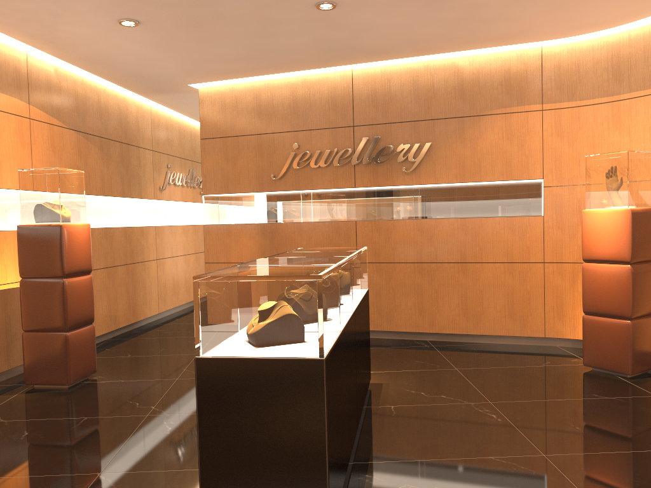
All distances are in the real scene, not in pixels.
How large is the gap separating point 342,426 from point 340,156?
4.37 metres

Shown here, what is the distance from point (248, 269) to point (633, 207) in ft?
12.3

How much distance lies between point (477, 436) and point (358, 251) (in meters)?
1.51

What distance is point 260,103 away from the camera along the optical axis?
23.8 feet

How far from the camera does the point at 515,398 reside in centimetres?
451

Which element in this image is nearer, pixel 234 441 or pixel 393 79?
pixel 234 441

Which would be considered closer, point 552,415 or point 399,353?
point 552,415

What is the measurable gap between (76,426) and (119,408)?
1.34ft

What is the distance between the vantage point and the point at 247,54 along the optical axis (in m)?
6.19

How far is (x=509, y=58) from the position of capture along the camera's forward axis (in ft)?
20.4

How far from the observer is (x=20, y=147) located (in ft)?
18.6

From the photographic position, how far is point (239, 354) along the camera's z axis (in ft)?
8.40

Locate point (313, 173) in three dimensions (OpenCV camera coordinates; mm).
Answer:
(-155, -887, 7052)

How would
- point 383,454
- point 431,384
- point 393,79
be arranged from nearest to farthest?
point 383,454 → point 431,384 → point 393,79

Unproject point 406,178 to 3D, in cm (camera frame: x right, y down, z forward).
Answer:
(96, -78, 667)

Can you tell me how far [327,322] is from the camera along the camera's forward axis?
2600 millimetres

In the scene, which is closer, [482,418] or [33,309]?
[482,418]

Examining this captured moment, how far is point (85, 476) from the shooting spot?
331 cm

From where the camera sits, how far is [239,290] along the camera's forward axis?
2546mm

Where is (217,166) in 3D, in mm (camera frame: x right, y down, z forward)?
(-1433, -1027, 7498)

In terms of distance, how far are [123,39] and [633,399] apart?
5.60 m

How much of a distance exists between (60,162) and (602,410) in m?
5.86

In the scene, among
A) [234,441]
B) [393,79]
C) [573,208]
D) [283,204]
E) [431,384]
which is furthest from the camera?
[283,204]
